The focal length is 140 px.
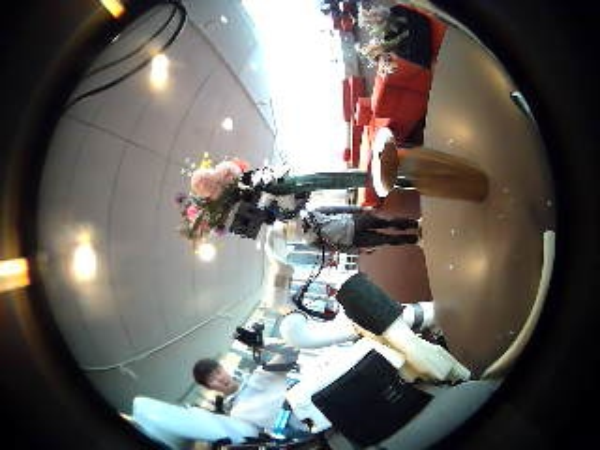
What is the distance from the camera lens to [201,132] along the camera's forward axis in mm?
1658

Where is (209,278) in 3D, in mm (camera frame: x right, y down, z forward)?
(-1418, 927, 2000)

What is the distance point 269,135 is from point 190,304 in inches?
183.90

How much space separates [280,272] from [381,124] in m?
2.096

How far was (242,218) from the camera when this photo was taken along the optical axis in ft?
0.892

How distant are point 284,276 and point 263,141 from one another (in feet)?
13.593

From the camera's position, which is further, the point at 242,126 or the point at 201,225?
the point at 242,126

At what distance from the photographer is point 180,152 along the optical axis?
1384mm

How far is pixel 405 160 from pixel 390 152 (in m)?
0.040

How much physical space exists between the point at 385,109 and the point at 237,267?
3.527 metres

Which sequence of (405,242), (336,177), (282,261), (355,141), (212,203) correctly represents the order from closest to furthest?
(336,177) → (212,203) → (282,261) → (405,242) → (355,141)

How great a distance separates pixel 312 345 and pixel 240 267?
297.1 cm

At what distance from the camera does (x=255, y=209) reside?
10.96 inches

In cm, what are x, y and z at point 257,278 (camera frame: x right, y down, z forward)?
(-107.0, 159.9, 377.1)

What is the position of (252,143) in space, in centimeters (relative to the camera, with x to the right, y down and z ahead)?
(-106.5, -192.1, 311.4)

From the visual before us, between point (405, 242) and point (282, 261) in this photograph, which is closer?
point (282, 261)

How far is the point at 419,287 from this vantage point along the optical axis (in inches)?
47.49

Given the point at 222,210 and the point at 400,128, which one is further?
the point at 400,128

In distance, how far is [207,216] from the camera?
346 millimetres

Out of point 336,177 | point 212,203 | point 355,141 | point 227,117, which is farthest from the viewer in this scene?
point 355,141

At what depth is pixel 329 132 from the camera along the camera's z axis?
15.024 feet

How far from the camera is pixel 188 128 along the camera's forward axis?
1.410 m

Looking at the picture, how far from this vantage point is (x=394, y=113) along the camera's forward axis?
1067mm
